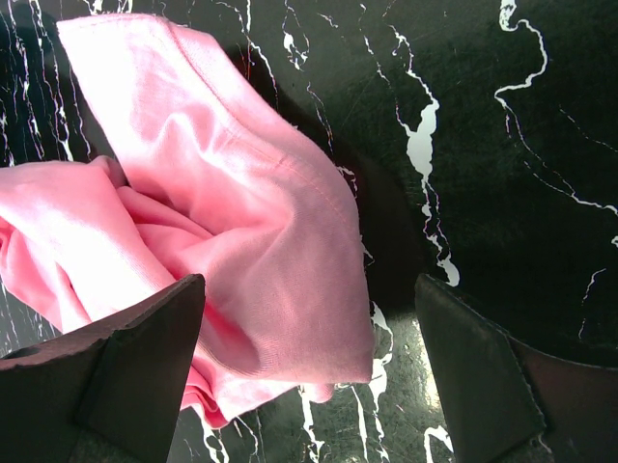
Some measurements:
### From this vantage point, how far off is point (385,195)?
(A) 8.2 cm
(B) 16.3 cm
B

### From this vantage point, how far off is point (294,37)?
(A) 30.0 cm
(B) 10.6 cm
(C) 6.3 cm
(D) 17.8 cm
D

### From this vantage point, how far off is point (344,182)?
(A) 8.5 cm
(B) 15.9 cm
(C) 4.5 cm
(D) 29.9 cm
B

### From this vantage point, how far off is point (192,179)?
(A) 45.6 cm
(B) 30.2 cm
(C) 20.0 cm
C

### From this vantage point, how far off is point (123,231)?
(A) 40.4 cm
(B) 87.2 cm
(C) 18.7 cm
C

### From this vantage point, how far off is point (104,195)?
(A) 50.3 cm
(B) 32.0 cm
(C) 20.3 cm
C

